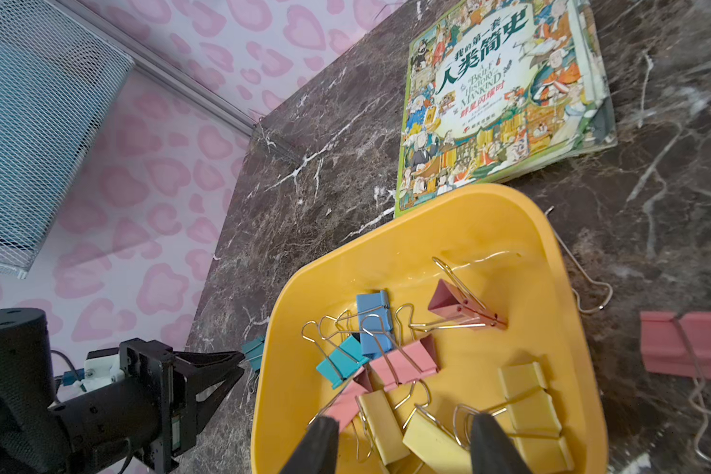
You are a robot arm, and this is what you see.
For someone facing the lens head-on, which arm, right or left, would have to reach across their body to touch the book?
Right
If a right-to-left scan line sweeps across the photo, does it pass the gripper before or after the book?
After
